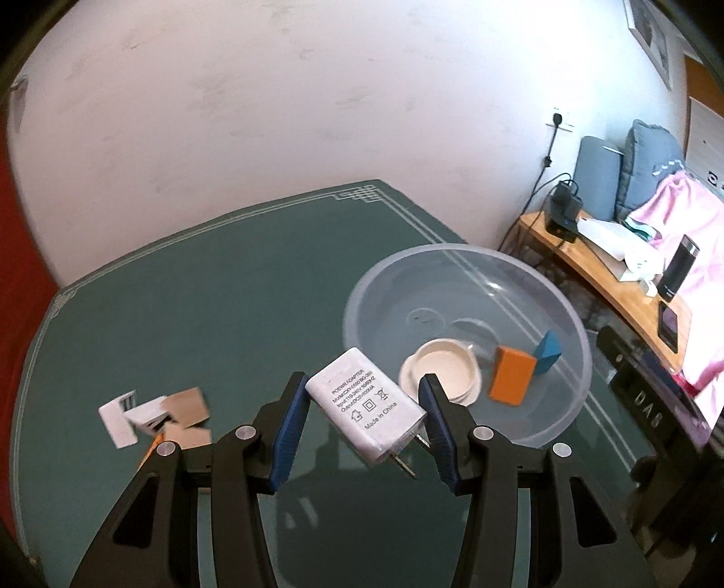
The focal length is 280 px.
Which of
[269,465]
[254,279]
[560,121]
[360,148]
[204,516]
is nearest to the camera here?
[269,465]

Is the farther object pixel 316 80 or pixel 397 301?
pixel 316 80

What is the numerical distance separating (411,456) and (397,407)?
10.5 centimetres

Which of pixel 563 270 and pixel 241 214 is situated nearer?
pixel 241 214

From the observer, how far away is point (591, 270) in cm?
48.7

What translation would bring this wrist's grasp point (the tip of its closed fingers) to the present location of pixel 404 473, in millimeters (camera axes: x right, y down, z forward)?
(30, 80, 35)

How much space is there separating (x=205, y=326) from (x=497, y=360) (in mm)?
287

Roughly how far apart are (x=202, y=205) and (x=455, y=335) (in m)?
0.481

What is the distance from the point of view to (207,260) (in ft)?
1.142

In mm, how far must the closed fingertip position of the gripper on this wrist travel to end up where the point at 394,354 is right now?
107

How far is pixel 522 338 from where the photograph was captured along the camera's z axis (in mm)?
241

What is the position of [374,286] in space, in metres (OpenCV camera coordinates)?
(0.012, -0.018, 0.254)

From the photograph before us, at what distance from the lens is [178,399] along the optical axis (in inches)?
6.97

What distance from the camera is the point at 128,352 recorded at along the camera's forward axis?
23.4cm

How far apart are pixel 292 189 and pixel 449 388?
0.457 m

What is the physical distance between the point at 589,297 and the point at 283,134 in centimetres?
78.0

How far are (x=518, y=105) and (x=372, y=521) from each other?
83.4 cm

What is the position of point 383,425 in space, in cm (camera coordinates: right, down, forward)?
(0.8, 4.2, 9.3)

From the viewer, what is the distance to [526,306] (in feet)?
0.873

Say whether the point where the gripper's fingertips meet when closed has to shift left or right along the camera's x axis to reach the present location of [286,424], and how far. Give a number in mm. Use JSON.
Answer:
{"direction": "left", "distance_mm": 24}

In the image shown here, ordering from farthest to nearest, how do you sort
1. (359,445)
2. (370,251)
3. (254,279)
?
(370,251), (254,279), (359,445)

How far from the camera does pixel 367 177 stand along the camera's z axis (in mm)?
521

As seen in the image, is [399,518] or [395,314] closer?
[399,518]

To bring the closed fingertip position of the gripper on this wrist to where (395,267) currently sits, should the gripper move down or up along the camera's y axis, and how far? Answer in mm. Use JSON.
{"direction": "up", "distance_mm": 73}

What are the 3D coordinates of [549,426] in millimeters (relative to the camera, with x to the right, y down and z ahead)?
(128, 82, 147)

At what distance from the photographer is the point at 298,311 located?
0.276 m

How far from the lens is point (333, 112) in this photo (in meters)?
0.413
